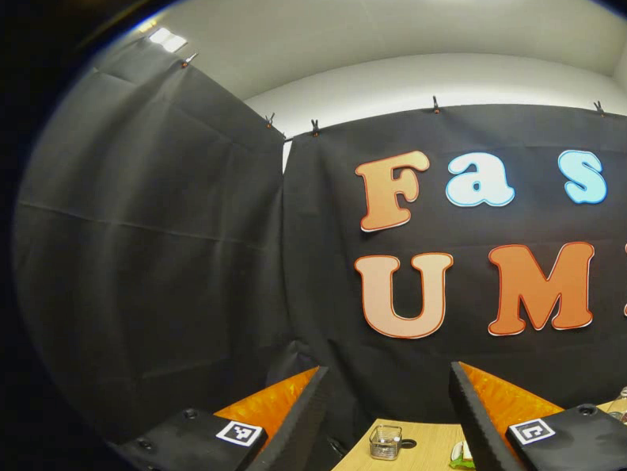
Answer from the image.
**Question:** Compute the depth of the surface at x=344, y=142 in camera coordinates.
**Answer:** around 38.3 inches

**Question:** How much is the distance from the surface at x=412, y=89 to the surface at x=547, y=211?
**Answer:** around 61.1 inches

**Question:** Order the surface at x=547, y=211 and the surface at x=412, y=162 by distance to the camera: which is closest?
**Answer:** the surface at x=547, y=211

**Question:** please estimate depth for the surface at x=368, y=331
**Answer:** around 29.7 inches

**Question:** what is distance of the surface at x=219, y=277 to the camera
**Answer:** around 27.4 inches

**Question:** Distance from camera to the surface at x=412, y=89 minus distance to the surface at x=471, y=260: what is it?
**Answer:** around 35.8 inches

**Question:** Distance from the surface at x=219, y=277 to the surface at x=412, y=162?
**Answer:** around 29.1 inches

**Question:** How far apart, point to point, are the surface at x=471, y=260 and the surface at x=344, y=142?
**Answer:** around 27.9 inches

